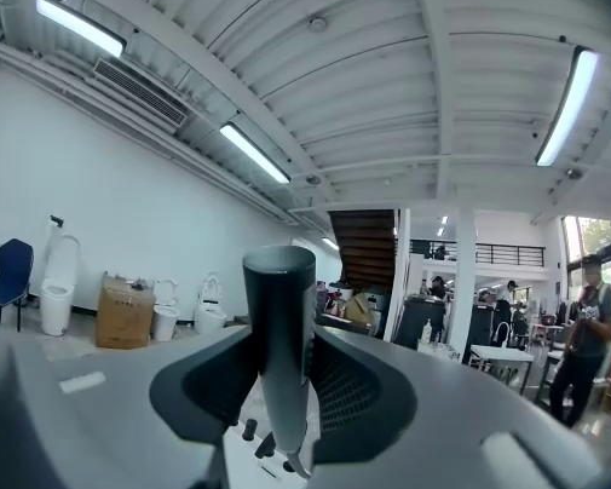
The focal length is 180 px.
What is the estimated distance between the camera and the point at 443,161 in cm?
170.6

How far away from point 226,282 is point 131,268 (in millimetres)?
1732

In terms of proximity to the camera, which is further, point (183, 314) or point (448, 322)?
point (183, 314)

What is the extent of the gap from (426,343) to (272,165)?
2.866 m

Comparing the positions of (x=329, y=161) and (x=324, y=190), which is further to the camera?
(x=324, y=190)

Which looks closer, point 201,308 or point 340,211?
point 201,308

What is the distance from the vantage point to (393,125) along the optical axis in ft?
5.347

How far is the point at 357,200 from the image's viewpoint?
3.070 meters

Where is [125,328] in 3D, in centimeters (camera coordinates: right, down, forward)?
(-184.1, 90.1, 128.5)

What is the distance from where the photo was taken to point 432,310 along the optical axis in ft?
7.283

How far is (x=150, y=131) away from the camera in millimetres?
1600

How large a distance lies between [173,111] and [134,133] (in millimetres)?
795

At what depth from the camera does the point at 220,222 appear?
3151mm

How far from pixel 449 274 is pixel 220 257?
8481 millimetres

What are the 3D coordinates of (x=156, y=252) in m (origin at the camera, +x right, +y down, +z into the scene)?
(-2.194, 0.129, 2.210)

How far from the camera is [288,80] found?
4.384ft

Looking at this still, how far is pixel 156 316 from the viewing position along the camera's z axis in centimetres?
182.2

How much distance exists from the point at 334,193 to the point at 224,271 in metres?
2.527

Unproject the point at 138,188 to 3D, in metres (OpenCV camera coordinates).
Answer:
(-2.316, -0.789, 1.896)

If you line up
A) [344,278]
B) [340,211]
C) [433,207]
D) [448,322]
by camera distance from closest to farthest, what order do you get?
[448,322], [433,207], [340,211], [344,278]

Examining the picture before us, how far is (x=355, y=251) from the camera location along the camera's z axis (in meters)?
4.266

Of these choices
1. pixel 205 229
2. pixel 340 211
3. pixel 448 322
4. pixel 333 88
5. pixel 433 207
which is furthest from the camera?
pixel 340 211

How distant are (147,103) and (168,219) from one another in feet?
5.404
